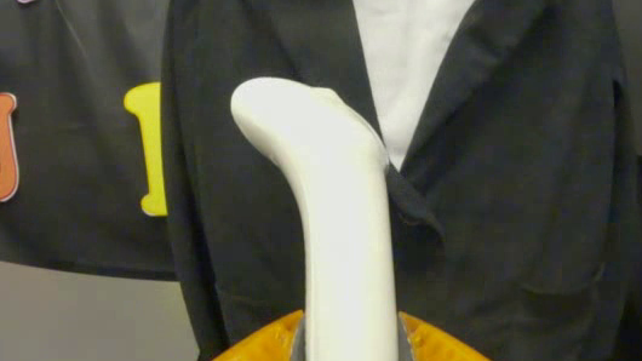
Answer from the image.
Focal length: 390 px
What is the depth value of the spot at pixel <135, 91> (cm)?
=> 69.9
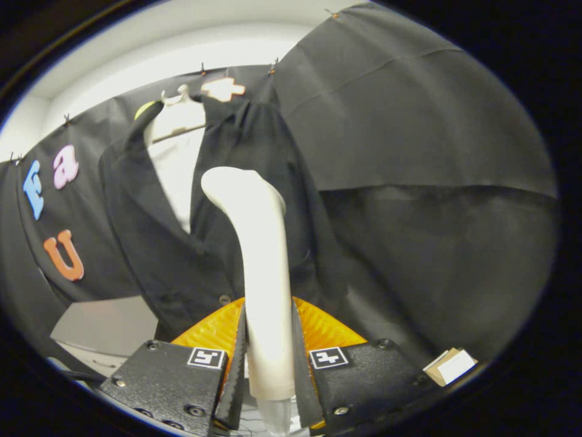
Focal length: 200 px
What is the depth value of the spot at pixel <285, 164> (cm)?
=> 35.1
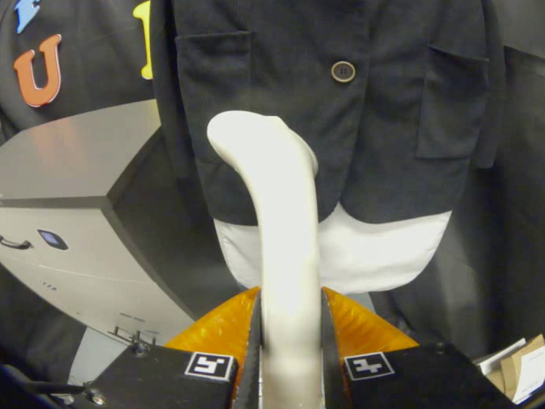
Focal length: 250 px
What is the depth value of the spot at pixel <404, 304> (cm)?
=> 102.4
